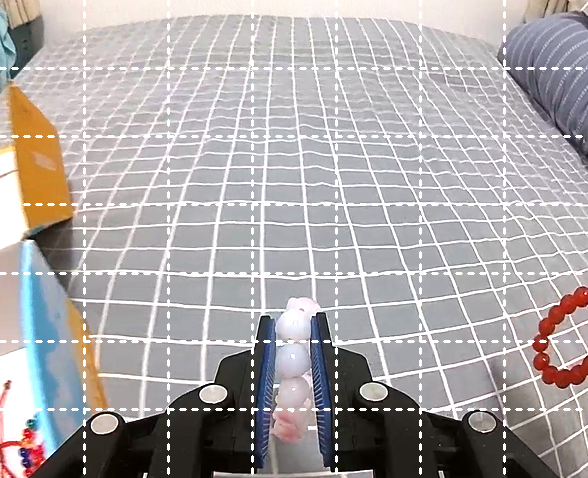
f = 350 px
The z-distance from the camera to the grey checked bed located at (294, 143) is 51 centimetres.
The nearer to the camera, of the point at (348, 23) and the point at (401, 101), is the point at (401, 101).
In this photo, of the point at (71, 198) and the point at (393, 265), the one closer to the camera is the point at (393, 265).
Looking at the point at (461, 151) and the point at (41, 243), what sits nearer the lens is the point at (41, 243).
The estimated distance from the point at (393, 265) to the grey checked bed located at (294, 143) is 25 centimetres.
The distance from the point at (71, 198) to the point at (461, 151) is 62 centimetres.
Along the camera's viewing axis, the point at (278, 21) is 87 centimetres out.
